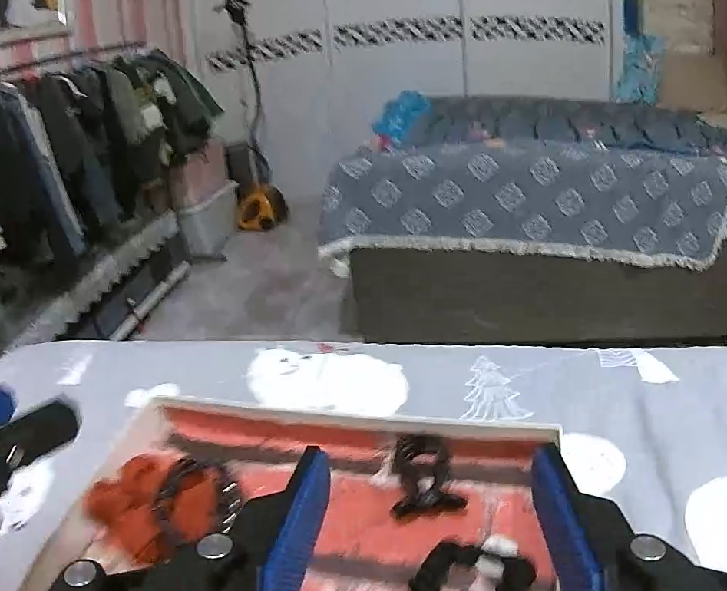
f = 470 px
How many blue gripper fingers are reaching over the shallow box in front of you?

Two

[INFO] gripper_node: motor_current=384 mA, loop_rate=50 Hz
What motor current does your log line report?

384 mA

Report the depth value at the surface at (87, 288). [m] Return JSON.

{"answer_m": 1.83}

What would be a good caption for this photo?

A robot gripper hovers over a shallow box of small items in a bedroom with a rack of clothes.

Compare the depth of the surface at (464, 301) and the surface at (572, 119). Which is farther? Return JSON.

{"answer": "surface at (572, 119)"}

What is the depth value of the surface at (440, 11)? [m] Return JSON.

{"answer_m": 2.76}

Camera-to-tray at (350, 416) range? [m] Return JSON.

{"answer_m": 0.33}

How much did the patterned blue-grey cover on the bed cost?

Can't tell from the photo

